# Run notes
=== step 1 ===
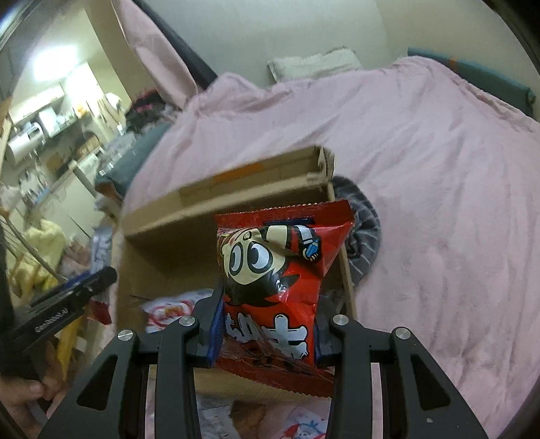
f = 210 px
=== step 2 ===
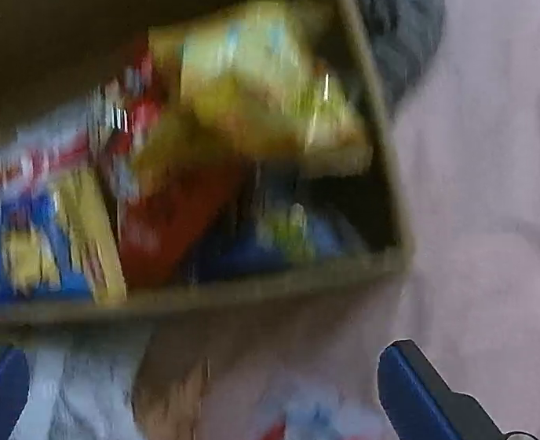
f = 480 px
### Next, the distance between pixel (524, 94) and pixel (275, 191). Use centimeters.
16.2 cm

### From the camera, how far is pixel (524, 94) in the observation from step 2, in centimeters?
24.4 cm

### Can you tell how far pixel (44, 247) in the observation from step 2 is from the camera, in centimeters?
22.4 cm

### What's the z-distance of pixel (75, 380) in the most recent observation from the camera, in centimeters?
20.7 cm

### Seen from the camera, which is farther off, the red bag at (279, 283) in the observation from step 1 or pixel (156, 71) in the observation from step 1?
pixel (156, 71) in the observation from step 1

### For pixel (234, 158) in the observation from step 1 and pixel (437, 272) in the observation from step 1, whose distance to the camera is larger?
pixel (234, 158) in the observation from step 1

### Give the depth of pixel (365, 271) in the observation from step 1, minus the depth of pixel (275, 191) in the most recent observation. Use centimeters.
3.1 cm

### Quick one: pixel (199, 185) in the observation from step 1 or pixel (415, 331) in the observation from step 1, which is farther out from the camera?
pixel (199, 185) in the observation from step 1

